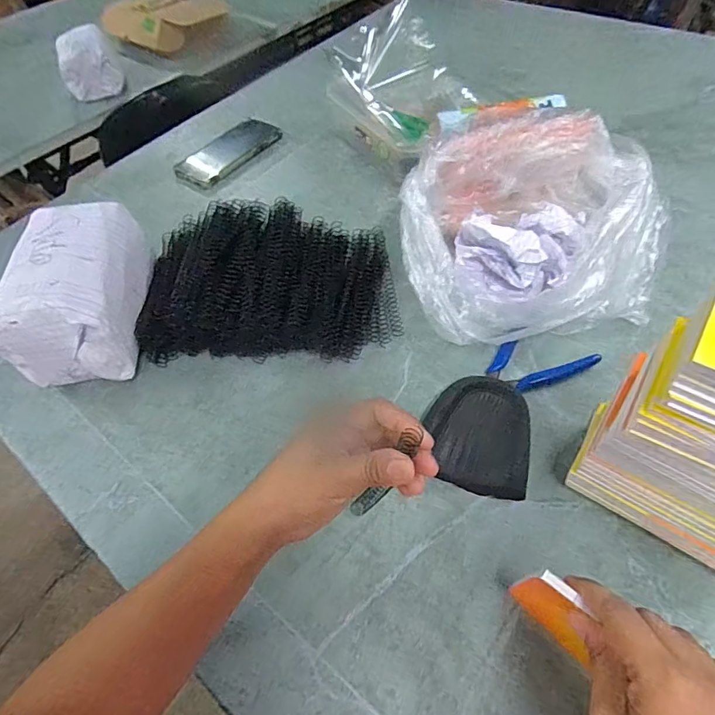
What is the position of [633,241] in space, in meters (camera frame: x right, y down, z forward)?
(0.272, -0.114, 0.449)

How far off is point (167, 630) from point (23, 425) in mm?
316

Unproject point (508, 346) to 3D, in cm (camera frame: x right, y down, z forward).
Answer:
(15.5, -1.1, 46.6)

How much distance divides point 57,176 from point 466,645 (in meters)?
1.500

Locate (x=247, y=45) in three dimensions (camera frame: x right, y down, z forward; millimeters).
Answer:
(-337, -958, 1399)

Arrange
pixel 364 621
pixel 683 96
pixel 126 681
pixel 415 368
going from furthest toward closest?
pixel 683 96
pixel 415 368
pixel 364 621
pixel 126 681

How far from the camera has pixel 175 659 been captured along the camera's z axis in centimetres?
28.4

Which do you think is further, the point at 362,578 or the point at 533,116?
the point at 533,116

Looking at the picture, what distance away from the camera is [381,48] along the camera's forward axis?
70.4 cm

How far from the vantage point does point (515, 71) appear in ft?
2.724

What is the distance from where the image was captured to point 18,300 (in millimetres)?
415

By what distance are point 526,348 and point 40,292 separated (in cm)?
47.4

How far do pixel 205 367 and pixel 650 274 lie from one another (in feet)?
1.554

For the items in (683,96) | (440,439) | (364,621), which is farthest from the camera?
(683,96)

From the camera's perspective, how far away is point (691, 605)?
0.329m

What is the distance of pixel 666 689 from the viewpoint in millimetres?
203

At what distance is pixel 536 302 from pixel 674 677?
0.973 feet

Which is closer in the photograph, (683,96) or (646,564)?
(646,564)

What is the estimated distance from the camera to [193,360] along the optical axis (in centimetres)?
49.5

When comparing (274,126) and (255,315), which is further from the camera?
(274,126)

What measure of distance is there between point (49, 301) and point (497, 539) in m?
0.443

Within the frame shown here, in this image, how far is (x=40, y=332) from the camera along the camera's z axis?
0.421 meters

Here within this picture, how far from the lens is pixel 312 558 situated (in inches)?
14.67
